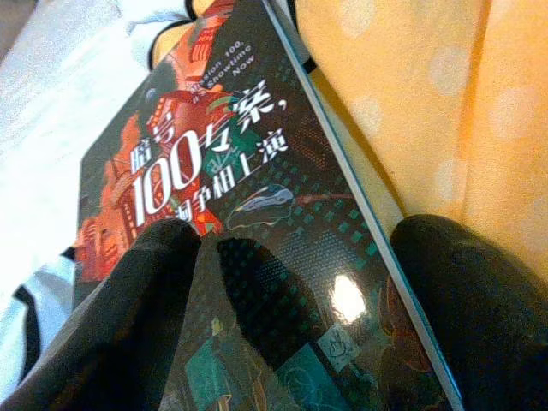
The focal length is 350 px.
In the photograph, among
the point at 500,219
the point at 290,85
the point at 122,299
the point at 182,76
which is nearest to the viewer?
the point at 122,299

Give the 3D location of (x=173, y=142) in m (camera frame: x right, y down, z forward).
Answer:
(-0.042, -0.025, 0.144)

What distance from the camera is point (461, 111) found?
0.10 m

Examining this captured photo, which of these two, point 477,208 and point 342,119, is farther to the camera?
point 342,119

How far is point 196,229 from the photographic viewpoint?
0.12 m

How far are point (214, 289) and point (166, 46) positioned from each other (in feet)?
0.48

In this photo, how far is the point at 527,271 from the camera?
3.26 inches

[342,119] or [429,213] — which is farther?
[342,119]

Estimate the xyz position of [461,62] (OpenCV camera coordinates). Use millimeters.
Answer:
(51, -38, 93)

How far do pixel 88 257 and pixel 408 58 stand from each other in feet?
0.51

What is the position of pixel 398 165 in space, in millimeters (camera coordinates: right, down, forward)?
(38, -12, 106)

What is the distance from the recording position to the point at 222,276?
10.8 centimetres

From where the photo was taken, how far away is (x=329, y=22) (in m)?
0.12

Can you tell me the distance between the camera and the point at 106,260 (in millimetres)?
150

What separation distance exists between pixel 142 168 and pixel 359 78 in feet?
0.32

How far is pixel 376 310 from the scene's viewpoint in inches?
3.20

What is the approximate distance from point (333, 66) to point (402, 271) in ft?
0.25

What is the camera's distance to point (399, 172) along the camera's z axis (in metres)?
0.11

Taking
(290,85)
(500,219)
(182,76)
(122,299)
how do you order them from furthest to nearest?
(182,76)
(290,85)
(500,219)
(122,299)

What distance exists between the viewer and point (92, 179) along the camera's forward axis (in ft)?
0.59

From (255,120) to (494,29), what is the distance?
0.07 metres

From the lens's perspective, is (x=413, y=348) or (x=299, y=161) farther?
(x=299, y=161)
